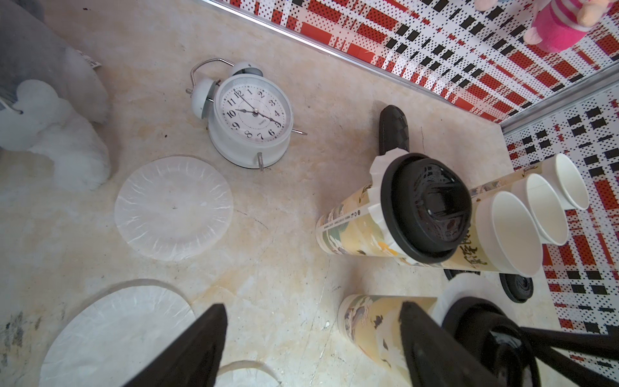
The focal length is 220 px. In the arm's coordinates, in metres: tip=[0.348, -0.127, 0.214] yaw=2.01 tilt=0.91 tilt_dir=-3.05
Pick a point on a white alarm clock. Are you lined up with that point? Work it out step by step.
White alarm clock: pixel (246, 108)
Where the gripper would land if lowered straight down: (246, 292)
Offset right in the picture ~ -0.030 m
Offset up in the picture ~ 0.214 m
Picture right, in the arm's axes = (cos(yaw), sin(yaw)) = (cos(2.01), sin(2.01)) = (-0.425, 0.905)
Picture up, in the arm's axes = (-sin(yaw), cos(yaw)) = (-0.905, -0.425)
Move = offset right * picture right + offset up * picture up = -0.030 * (-0.425, 0.905) + 0.214 * (-0.905, -0.425) = (-0.181, -0.118) m
Goal = tip + move = (0.348, -0.127) + (-0.181, -0.118) = (0.167, -0.245) m
Distance to move = sqrt((-0.181)**2 + (-0.118)**2) = 0.216 m
Lined up (within 0.02 m)? 0.216 >= 0.02, so no
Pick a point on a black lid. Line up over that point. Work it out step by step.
Black lid: pixel (424, 192)
Where the gripper would land if lowered straight down: (246, 292)
Offset right in the picture ~ 0.103 m
Offset up in the picture ~ 0.074 m
Picture right, in the arm's axes = (cos(yaw), sin(yaw)) = (cos(2.01), sin(2.01)) = (-0.425, 0.905)
Picture up, in the arm's axes = (-sin(yaw), cos(yaw)) = (-0.905, -0.425)
Move = offset right * picture right + offset up * picture up = 0.103 * (-0.425, 0.905) + 0.074 * (-0.905, -0.425) = (-0.111, 0.062) m
Goal = tip + move = (0.348, -0.127) + (-0.111, 0.062) = (0.237, -0.065) m
Distance to move = sqrt((-0.111)**2 + 0.062**2) = 0.127 m
Lined up before the move (within 0.02 m)? 0.127 >= 0.02, so no
